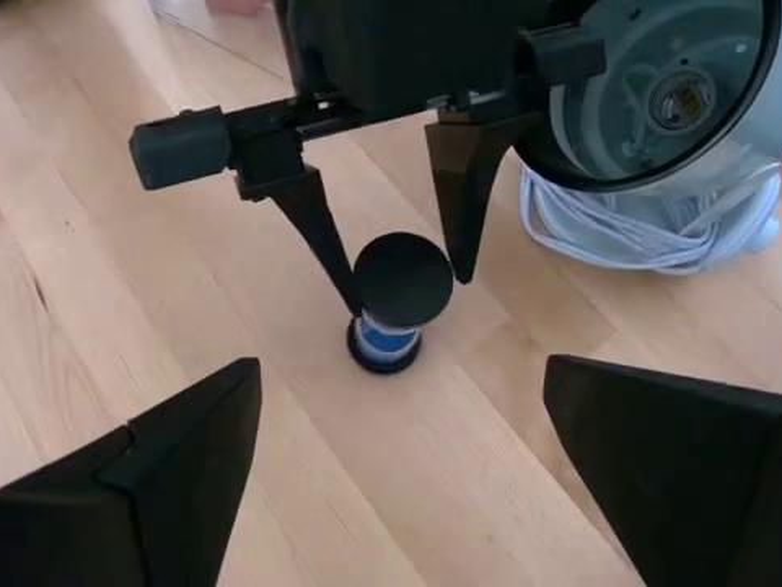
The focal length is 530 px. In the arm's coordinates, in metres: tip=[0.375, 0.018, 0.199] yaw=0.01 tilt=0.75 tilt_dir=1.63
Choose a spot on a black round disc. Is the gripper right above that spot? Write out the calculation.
Black round disc: at (403, 269)
Spot straight below the gripper: (396, 466)
Offset right in the image ≈ 0.003 m
Offset up in the image ≈ 0.077 m
Image right, in the arm's axes = (cos(yaw), sin(yaw)) = (cos(0.01), sin(0.01)) = (1.000, 0.010)
Image up, in the arm's axes = (-sin(yaw), cos(yaw)) = (-0.010, 1.000)
Move = offset right × image right + offset up × image up = 0.003 × (1.000, 0.010) + 0.077 × (-0.010, 1.000) = (0.002, 0.077) m
Goal = tip + move = (0.375, 0.018) + (0.002, 0.077) = (0.377, 0.095) m
Distance to move = √(0.002² + 0.077²) = 0.077 m
Lined up (within 0.02 m)? 0.077 ≥ 0.02, so no
